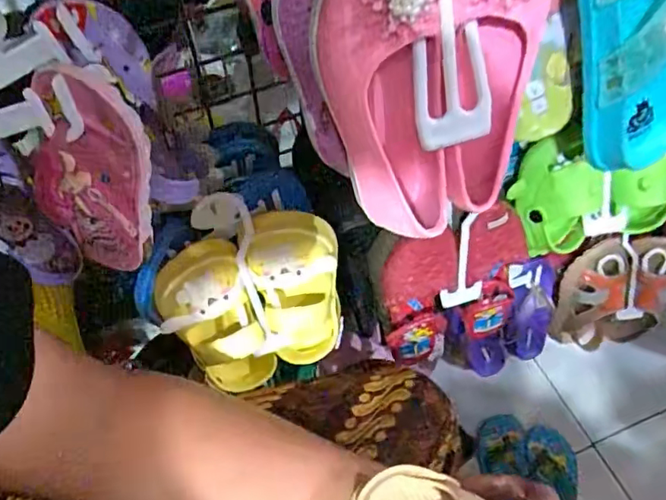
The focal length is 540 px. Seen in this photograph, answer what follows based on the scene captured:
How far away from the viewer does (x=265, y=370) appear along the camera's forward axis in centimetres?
50.0

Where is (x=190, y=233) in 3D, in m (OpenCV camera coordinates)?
(-0.125, -0.014, 0.460)

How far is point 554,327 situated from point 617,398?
0.244 meters

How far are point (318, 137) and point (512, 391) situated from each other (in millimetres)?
826

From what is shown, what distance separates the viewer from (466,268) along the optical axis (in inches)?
19.94

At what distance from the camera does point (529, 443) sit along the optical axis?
99.9cm

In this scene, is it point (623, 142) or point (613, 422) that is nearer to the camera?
point (623, 142)

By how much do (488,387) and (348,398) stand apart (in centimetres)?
63.7

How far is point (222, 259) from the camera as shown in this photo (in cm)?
43.8

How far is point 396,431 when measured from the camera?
452mm

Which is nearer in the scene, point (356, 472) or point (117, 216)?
point (117, 216)

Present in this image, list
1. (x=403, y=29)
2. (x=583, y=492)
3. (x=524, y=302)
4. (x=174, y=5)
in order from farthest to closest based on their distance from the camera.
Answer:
(x=583, y=492), (x=524, y=302), (x=174, y=5), (x=403, y=29)

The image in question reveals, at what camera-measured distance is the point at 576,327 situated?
860 mm

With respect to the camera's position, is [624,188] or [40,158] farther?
[624,188]

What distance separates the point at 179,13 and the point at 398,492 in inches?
16.09

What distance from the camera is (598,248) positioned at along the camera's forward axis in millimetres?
779

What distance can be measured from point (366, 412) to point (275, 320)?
4.30 inches

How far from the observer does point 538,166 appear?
0.502 m

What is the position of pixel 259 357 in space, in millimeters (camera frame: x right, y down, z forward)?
(-68, 99, 491)

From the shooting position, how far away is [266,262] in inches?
17.30

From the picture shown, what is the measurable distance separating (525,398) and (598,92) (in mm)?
787

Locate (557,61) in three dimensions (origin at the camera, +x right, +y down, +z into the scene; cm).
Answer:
(15.6, -13.2, 38.6)

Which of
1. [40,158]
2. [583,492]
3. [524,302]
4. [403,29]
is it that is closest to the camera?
[403,29]
